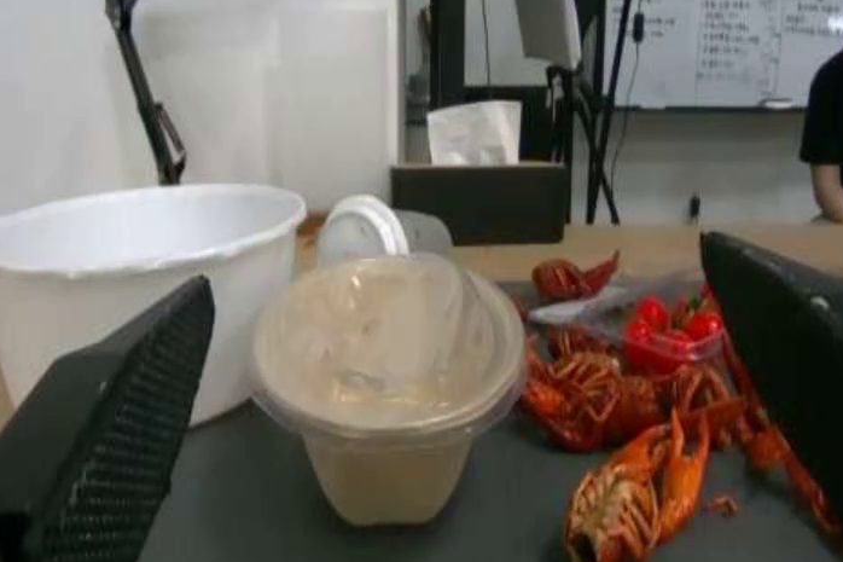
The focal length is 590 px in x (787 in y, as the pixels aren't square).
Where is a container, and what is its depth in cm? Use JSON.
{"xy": [399, 418], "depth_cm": 24.1}
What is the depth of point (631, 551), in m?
0.251
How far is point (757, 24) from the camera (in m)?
2.544
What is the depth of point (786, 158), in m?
2.840
